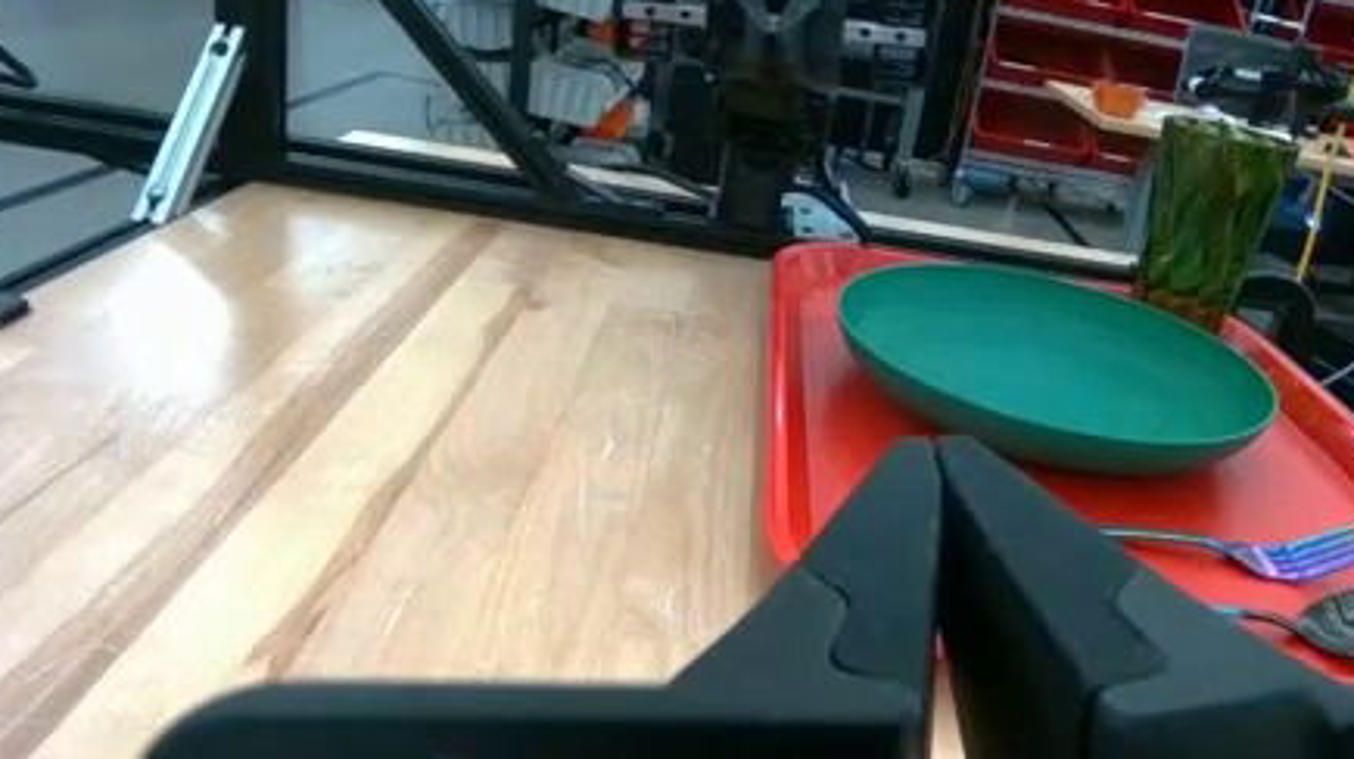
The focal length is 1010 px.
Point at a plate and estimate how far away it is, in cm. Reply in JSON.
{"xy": [1044, 365], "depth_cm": 62.1}
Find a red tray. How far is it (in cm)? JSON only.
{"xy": [1318, 474], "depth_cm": 55.8}
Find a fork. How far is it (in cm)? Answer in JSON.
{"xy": [1327, 552], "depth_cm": 46.4}
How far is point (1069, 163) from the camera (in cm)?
421.8
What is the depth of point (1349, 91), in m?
2.654
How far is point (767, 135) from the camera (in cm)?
73.1
